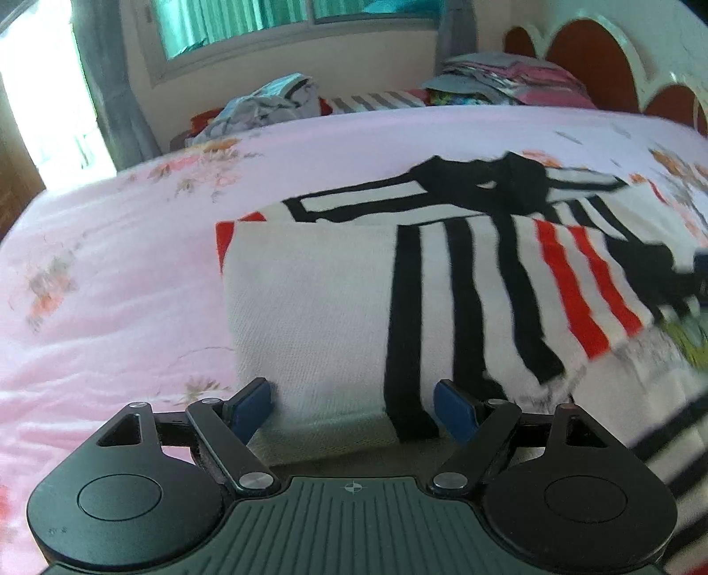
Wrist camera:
spatial distance the pink floral bedsheet at (x=115, y=274) to the black collar at (x=482, y=186) ... 353 mm
closest to lens, the small white sweater at (x=336, y=300) or the pink floral bedsheet at (x=115, y=274) ... the small white sweater
camera distance difference the spot at pixel (x=425, y=142) vs the spot at pixel (x=95, y=239) ... 77 mm
closer to viewer the spot at pixel (x=158, y=308) vs the black collar at (x=482, y=186) ... the spot at pixel (x=158, y=308)
depth excess of the spot at pixel (x=582, y=214) over the spot at pixel (x=390, y=339) ... 66 mm
